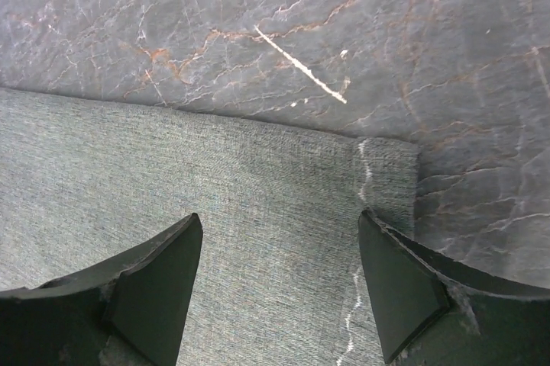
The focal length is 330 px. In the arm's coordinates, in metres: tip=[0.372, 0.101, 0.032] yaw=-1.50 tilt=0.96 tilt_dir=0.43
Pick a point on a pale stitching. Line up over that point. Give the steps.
Pale stitching: pixel (355, 274)
Where the gripper would land: (302, 215)
Offset right in the image: about 0.028 m
Offset up in the image: about -0.027 m
Image right, in the arm's axes = (cos(yaw), sin(yaw)) = (cos(-1.50), sin(-1.50)) = (0.071, -0.997)
Image up, in the arm's axes = (-sin(yaw), cos(yaw)) = (0.997, 0.071)
Move = offset right * image right + offset up * image up = 0.028 * (0.071, -0.997) + (-0.027) * (0.997, 0.071) = (-0.025, -0.030) m
New position = tip + move = (0.372, 0.101) + (-0.025, -0.030) = (0.347, 0.071) m
Distance to move = sqrt((-0.025)^2 + (-0.030)^2) = 0.039 m
Already lined up (within 0.02 m)? 0.039 >= 0.02, so no
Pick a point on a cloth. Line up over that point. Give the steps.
Cloth: pixel (88, 171)
Where the gripper would land: (302, 215)
Offset right in the image: about -0.185 m
Offset up in the image: about 0.026 m
Image right, in the arm's axes = (cos(yaw), sin(yaw)) = (cos(-1.50), sin(-1.50)) = (0.071, -0.997)
Image up, in the arm's axes = (-sin(yaw), cos(yaw)) = (0.997, 0.071)
Move = offset right * image right + offset up * image up = -0.185 * (0.071, -0.997) + 0.026 * (0.997, 0.071) = (0.013, 0.186) m
New position = tip + move = (0.372, 0.101) + (0.013, 0.186) = (0.385, 0.287) m
Distance to move = sqrt(0.013^2 + 0.186^2) = 0.186 m
Already lined up (within 0.02 m)? 0.186 >= 0.02, so no
